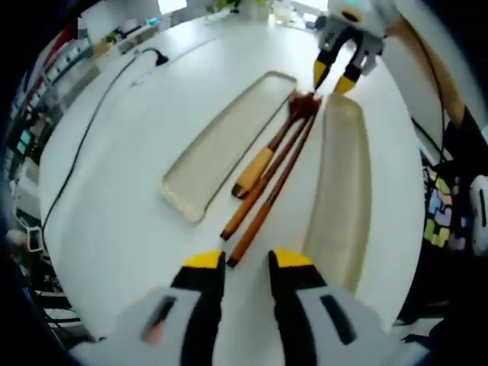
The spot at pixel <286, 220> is 0.0 inches above the tabletop.
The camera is 5.3 inches above the tabletop.
